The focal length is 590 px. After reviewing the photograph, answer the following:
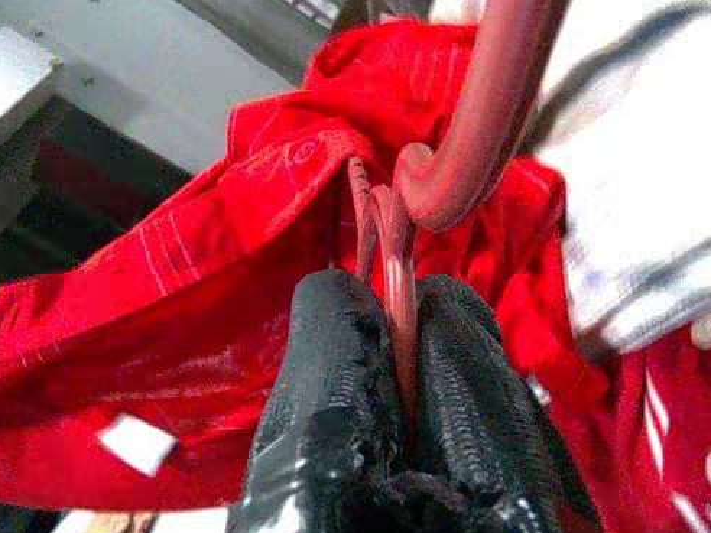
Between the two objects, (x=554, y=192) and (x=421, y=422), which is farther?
(x=554, y=192)

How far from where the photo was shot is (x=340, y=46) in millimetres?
330

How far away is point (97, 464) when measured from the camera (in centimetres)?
26.8

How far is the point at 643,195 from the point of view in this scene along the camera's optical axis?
0.208 metres

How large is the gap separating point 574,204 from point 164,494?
0.731ft

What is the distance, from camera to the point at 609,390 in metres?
0.211

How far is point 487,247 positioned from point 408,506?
0.204 metres

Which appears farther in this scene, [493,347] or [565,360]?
[565,360]

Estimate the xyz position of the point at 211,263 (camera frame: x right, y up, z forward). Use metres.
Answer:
(-0.058, 0.001, 0.236)

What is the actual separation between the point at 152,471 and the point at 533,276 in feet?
0.607

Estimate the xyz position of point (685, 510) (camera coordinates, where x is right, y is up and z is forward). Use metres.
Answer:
(0.100, -0.074, 0.181)

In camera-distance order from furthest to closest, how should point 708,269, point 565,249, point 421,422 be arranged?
point 565,249 → point 708,269 → point 421,422

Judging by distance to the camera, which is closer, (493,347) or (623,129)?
(493,347)

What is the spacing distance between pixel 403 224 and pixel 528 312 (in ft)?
0.538

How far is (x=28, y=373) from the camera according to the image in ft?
0.816

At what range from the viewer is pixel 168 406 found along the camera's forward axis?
0.853 feet

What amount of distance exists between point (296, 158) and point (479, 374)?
180mm

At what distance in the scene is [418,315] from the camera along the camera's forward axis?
0.081 meters

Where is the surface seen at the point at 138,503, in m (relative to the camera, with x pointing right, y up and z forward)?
(-0.100, -0.109, 0.270)

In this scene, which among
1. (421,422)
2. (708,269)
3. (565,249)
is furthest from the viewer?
(565,249)

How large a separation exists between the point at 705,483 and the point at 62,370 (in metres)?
0.246

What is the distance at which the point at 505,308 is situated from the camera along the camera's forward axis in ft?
0.800

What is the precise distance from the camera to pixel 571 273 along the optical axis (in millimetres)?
231
